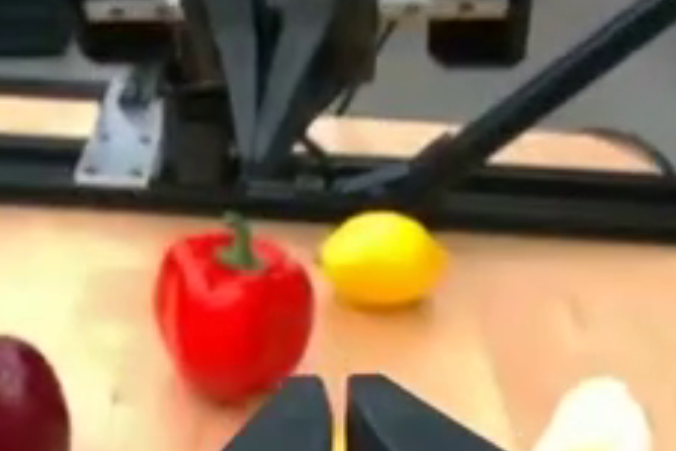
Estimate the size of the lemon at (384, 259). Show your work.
Actual size ≈ 7.2 cm
Endpoints: (321, 259), (446, 259)
Size in the image = 446 - 321 = 125 px
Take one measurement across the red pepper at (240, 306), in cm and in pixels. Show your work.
Actual size ≈ 7.6 cm
Endpoints: (163, 341), (307, 277)
Size in the image = sqrt((307 - 163)^2 + (341 - 277)^2) = 158 px
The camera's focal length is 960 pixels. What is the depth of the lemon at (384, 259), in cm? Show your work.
Depth = focal length * actual size / size in the image = 960 * 7.2 / 125 = 55.3 cm
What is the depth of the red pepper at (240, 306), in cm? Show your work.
Depth = focal length * actual size / size in the image = 960 * 7.6 / 158 = 46.2 cm
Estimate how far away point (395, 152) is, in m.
0.74
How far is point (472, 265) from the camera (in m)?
0.62
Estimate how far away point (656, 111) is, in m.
3.07
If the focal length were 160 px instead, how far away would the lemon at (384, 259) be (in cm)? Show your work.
Depth = focal length * actual size / size in the image = 160 * 7.2 / 125 = 9.2 cm
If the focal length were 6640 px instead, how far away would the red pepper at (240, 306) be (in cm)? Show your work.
Depth = focal length * actual size / size in the image = 6640 * 7.6 / 158 = 319.4 cm
